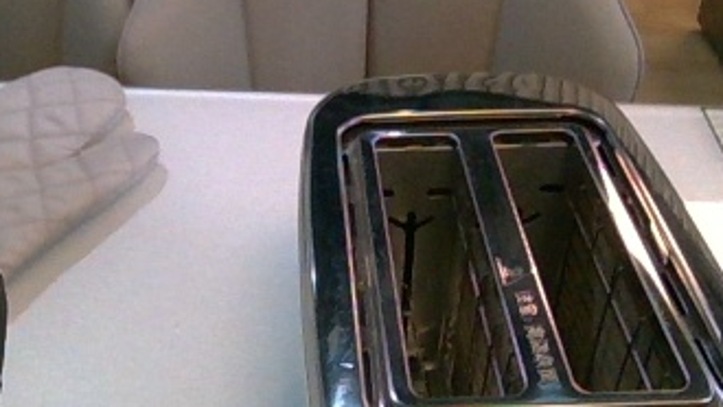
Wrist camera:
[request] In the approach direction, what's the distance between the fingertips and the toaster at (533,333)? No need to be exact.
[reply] That'd be 0.14 m.
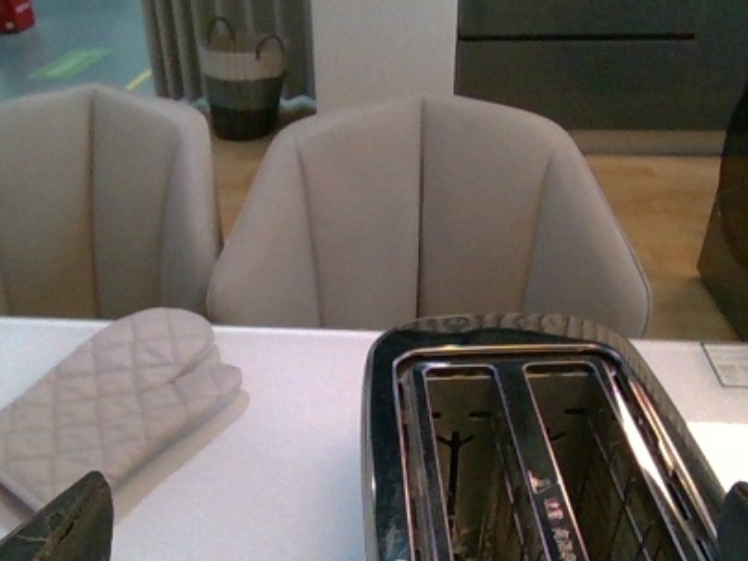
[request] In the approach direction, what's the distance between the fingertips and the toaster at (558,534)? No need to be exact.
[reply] That'd be 0.14 m.
